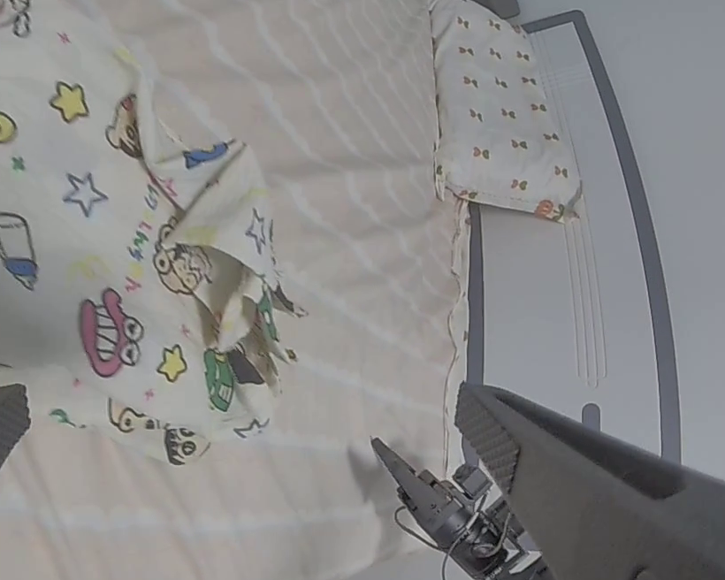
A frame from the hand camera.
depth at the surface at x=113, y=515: 26.1 cm
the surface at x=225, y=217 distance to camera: 26.3 cm
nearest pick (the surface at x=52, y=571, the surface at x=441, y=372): the surface at x=52, y=571
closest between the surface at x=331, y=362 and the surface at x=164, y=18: the surface at x=164, y=18
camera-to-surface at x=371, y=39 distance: 72.0 cm
